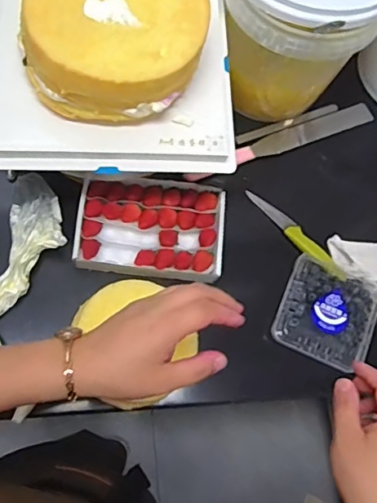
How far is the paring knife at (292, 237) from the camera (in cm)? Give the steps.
Edges: (249, 190), (343, 280)
True size across the view ≈ 18.0 cm
Apparent size = √((343 - 249)² + (280 - 190)²) = 130 px
Focal length ≈ 490 px
Depth = focal length · true size / apparent size = 490 · 18.0 / 130 = 67.8 cm
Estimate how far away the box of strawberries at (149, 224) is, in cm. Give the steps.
Edges: (76, 221), (223, 235)
True size across the view ≈ 19.8 cm
Apparent size = √((223 - 76)² + (235 - 221)²) = 148 px
Depth = focal length · true size / apparent size = 490 · 19.8 / 148 = 65.6 cm
